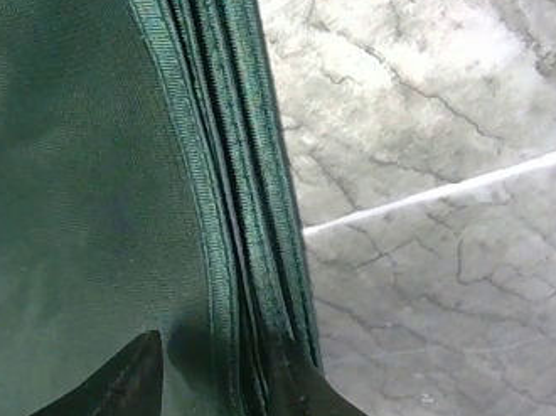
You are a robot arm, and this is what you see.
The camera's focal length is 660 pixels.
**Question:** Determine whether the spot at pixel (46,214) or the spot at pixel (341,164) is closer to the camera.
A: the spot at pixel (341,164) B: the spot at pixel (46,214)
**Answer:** A

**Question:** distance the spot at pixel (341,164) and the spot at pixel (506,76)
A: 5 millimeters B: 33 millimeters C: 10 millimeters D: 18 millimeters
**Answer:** B

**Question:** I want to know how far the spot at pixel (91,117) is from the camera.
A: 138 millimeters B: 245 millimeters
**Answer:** A

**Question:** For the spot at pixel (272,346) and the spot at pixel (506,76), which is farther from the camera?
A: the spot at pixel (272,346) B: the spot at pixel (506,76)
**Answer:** A

